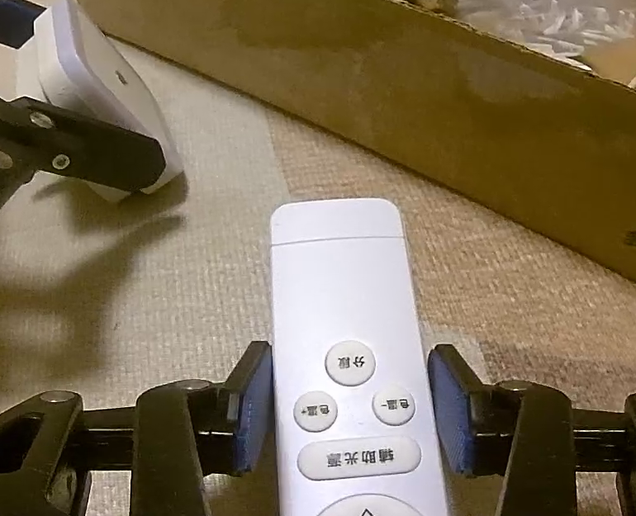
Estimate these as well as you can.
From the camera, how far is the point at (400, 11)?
0.168 m
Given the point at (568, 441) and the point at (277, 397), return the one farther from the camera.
the point at (277, 397)
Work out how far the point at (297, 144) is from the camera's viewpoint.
0.227 m
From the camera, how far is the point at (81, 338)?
0.180 m
